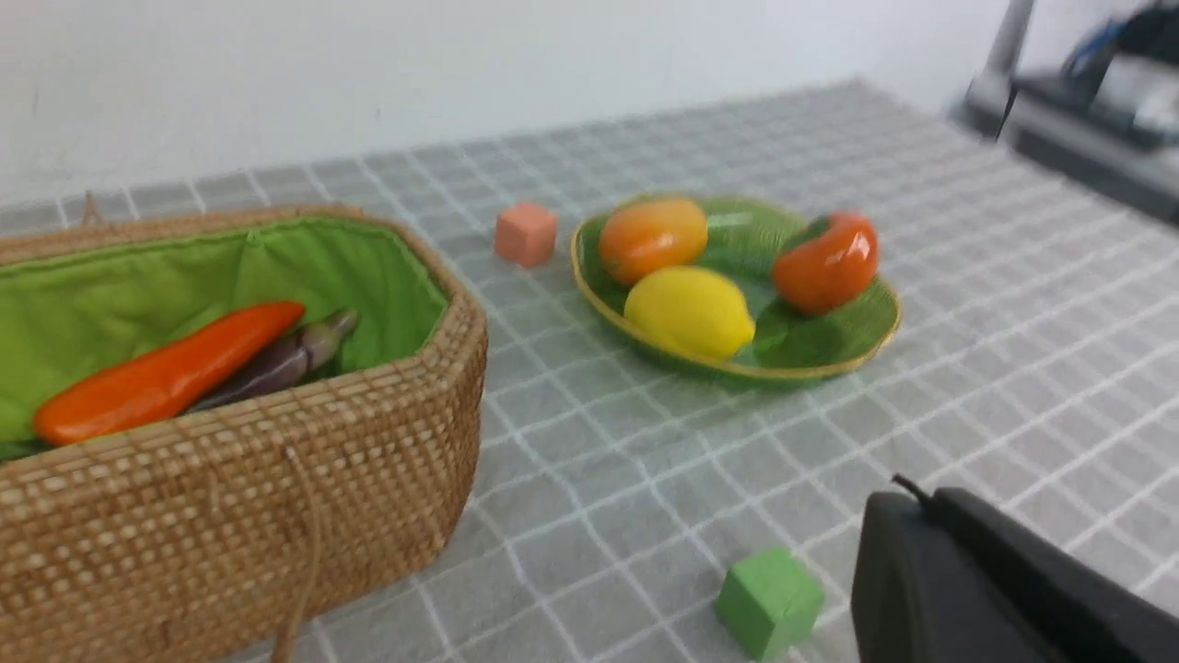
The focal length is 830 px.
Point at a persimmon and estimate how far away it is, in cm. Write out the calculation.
Pixel: (652, 238)
Edges: (599, 256), (706, 217)
Size in pixels = sqrt((706 - 599)^2 + (256 - 217)^2) = 114 px
Real size ≈ 9.2 cm
Distance = focal length * real size / size in pixels = 830 * 9.2 / 114 = 67.0 cm
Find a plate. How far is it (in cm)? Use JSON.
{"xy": [804, 351], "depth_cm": 62.2}
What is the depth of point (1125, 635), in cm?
8.2
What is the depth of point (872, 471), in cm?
53.4
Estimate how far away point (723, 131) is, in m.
0.990
